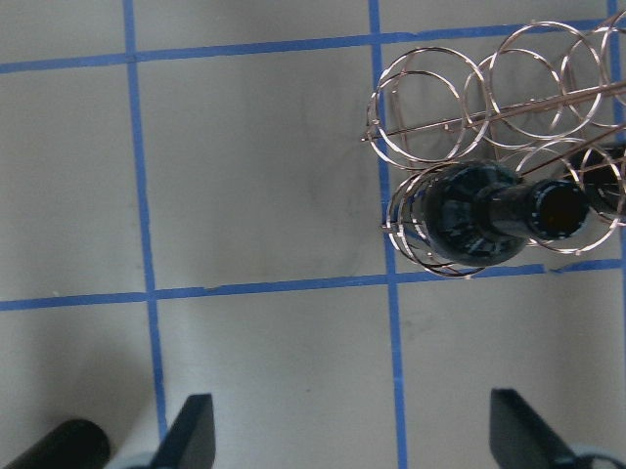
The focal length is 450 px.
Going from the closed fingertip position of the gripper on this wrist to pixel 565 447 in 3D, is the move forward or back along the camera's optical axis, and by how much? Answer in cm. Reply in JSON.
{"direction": "back", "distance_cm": 4.7}

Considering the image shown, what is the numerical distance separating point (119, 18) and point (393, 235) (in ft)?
1.14

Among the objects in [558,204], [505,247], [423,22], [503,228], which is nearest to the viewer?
[558,204]

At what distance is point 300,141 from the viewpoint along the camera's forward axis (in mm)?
452

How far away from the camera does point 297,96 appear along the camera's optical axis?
1.474 feet

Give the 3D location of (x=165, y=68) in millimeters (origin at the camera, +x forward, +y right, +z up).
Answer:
(448, -152, 162)

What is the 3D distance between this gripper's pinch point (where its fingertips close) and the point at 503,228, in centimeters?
13.6

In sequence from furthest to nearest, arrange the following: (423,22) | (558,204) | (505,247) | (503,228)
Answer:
1. (423,22)
2. (505,247)
3. (503,228)
4. (558,204)

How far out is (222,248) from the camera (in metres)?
0.46

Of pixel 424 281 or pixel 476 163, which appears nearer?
pixel 476 163

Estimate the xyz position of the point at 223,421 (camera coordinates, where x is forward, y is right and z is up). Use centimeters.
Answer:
(46.6, -9.8, -19.6)

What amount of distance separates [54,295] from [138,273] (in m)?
0.09

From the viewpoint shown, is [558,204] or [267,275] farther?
[267,275]

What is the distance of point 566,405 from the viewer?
0.46 metres

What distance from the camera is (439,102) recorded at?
45.0 cm

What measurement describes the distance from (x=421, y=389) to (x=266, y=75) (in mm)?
354

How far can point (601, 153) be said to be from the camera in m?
0.39

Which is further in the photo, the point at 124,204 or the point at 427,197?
the point at 124,204

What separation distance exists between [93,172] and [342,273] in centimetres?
27.1

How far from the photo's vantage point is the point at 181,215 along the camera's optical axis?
1.495ft

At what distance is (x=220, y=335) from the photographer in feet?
1.51

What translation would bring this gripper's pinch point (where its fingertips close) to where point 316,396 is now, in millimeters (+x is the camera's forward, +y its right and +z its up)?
(304, -13, -109)

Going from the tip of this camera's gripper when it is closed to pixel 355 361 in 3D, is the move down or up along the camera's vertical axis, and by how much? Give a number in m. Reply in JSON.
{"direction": "down", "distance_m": 0.072}

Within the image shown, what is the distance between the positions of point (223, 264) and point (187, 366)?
11.3cm

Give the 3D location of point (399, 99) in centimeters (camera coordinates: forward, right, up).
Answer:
(44.9, 8.0, 13.2)

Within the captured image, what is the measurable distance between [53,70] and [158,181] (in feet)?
0.50

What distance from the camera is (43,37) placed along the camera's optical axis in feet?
1.47
